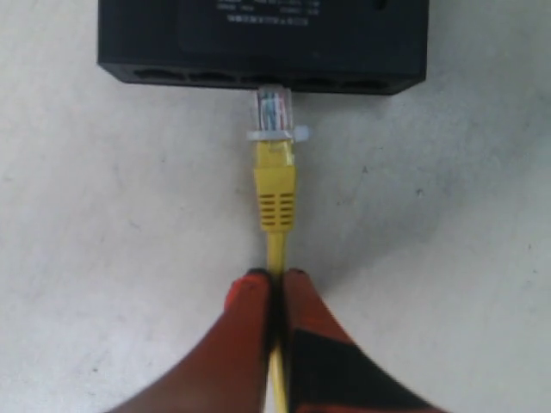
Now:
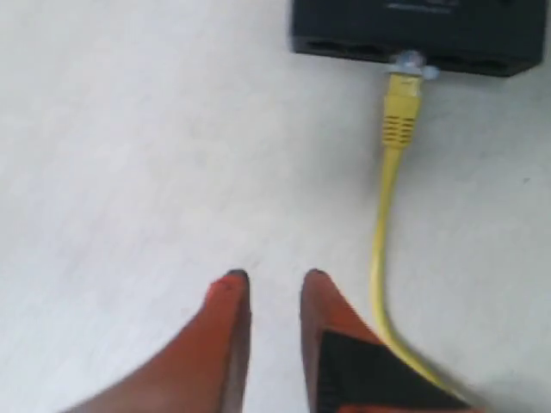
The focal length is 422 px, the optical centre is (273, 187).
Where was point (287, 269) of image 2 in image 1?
[153, 352]
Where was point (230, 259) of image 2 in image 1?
[75, 352]
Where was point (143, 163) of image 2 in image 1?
out of view
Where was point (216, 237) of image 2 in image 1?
[51, 326]
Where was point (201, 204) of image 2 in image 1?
[22, 287]
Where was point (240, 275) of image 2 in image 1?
on the gripper
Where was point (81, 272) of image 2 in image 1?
out of view
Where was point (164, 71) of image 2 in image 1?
out of view
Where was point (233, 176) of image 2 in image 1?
[61, 244]
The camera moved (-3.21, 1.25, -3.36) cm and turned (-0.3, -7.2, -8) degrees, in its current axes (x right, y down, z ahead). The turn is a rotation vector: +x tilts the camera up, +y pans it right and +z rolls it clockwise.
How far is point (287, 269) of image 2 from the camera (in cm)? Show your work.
Same point in image 1: (153, 352)
Lens distortion: small
Without the rotation = (153, 352) rotated by (0.3, 7.2, 8) degrees = (188, 330)
Shift in x = 188 - 287 = -99 px
Pixels from centre = 188 - 273 = -85 px
Depth = (focal length · move right - pixels from centre · move ahead) / shift = (422 · (-3.21) - (-85) · (-3.36)) / (-99) = (-1354.62 - 285.6) / (-99) = -1640.22 / (-99) = 16.6 cm
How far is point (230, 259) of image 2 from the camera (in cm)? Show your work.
Same point in image 1: (75, 352)
Lens distortion: small
Without the rotation = (75, 352) rotated by (0.3, 7.2, 8) degrees = (117, 317)
Shift in x = 117 - 230 = -113 px
Pixels from centre = 117 - 273 = -156 px
Depth = (focal length · move right - pixels from centre · move ahead) / shift = (422 · (-3.21) - (-156) · (-3.36)) / (-113) = (-1354.62 - 524.16) / (-113) = -1878.78 / (-113) = 16.6 cm
